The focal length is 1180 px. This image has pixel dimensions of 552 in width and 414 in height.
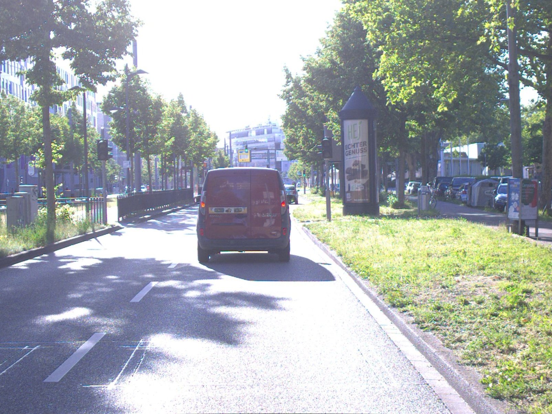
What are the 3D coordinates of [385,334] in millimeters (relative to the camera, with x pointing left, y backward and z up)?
(-1090, -11749, -1258)

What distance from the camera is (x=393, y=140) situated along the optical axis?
53.9m

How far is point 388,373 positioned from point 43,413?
294 centimetres

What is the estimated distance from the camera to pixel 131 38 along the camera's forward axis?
111ft

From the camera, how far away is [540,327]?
1090 cm

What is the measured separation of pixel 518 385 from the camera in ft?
25.8

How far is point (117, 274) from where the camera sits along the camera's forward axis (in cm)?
1910

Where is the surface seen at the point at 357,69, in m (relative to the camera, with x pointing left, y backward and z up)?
(-3.54, -51.59, 5.97)

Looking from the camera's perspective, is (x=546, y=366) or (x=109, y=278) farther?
(x=109, y=278)

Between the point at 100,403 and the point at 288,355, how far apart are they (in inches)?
100

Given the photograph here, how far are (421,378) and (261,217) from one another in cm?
1212

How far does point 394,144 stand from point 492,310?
43.3 m

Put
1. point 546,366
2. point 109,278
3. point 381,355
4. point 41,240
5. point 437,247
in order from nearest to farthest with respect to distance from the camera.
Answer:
1. point 546,366
2. point 381,355
3. point 109,278
4. point 437,247
5. point 41,240

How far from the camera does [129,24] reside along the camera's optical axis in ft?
115

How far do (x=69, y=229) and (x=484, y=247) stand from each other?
10952mm

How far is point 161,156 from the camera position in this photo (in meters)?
64.2

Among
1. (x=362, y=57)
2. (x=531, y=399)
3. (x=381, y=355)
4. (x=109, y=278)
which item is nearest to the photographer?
(x=531, y=399)

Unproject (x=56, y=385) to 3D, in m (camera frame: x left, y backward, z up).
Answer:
(1.65, -8.91, -1.33)

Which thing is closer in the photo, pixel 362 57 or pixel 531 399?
pixel 531 399

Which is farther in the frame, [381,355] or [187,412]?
[381,355]

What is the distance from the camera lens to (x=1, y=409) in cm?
792

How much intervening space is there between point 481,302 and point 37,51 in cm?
2205

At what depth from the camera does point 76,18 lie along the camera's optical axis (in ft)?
111
